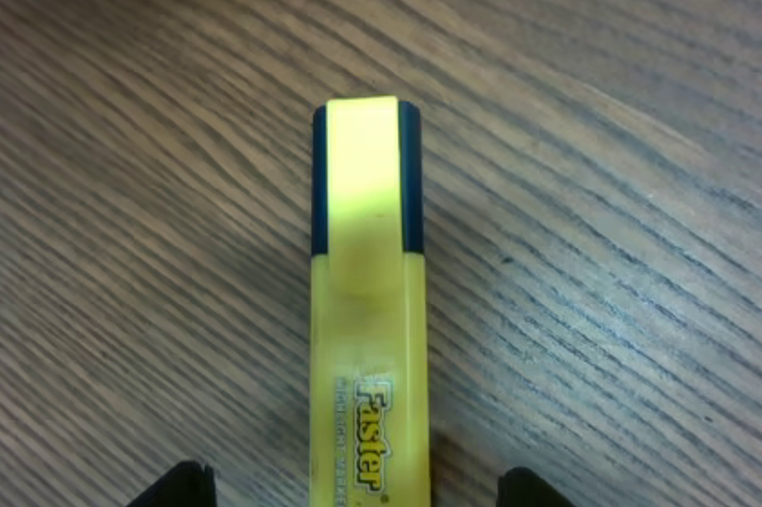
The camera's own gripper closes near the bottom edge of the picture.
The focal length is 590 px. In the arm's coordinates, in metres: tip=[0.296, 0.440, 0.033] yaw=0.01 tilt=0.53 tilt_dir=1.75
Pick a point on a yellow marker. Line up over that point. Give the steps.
Yellow marker: at (368, 301)
Spot straight below the gripper: (370, 467)
Gap right in the image ≈ -0.001 m
Gap up in the image ≈ 0.033 m
Image right, in the arm's axes = (cos(yaw), sin(yaw)) = (cos(0.01), sin(0.01)) = (1.000, 0.010)
Image up, in the arm's axes = (-sin(yaw), cos(yaw)) = (-0.010, 1.000)
Move = gap right × image right + gap up × image up = -0.001 × (1.000, 0.010) + 0.033 × (-0.010, 1.000) = (-0.001, 0.033) m
Goal = tip + move = (0.296, 0.440) + (-0.001, 0.033) = (0.295, 0.473) m
Distance to move = √((-0.001)² + 0.033²) = 0.033 m
Lined up already (within 0.02 m)? 0.033 ≥ 0.02, so no
